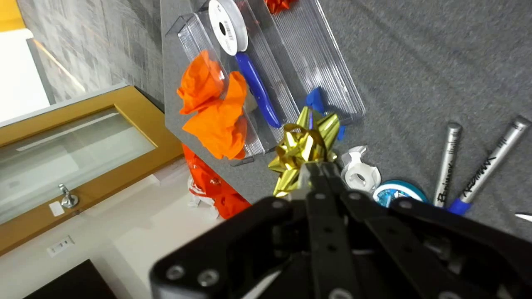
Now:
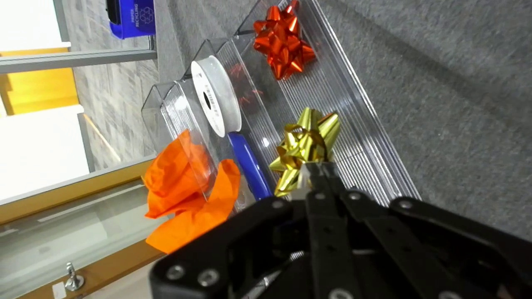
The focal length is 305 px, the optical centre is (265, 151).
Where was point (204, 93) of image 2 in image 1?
[220, 23]
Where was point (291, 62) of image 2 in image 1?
[281, 2]
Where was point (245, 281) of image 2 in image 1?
on the gripper
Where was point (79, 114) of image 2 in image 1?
[28, 40]
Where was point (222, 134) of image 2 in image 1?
[232, 53]
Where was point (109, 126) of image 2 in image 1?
[68, 52]
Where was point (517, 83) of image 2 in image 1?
[404, 21]
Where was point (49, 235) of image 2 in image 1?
[32, 162]
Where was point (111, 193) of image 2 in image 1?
[86, 122]
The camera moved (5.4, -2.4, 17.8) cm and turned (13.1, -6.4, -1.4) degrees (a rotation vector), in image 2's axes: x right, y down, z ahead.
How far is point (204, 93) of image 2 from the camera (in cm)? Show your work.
Match in image 1: (220, 23)
Lens distortion: small
With the camera's turn undone = (220, 23) rotated by (-13.1, 6.4, 1.4) degrees = (258, 99)
Parallax in x = 258 - 204 = 54 px
Pixels from centre = 258 - 265 = -7 px
Depth = (focal length * move right - pixels from centre * move ahead) / parallax = (305 * 5.4 - (-7) * 17.8) / 54 = (1647 - (-124.6)) / 54 = 1771.6 / 54 = 32.8 cm
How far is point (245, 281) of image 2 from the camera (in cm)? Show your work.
Match in image 1: it moves with the camera, so can't triangulate
Depth ≈ 10.3 cm
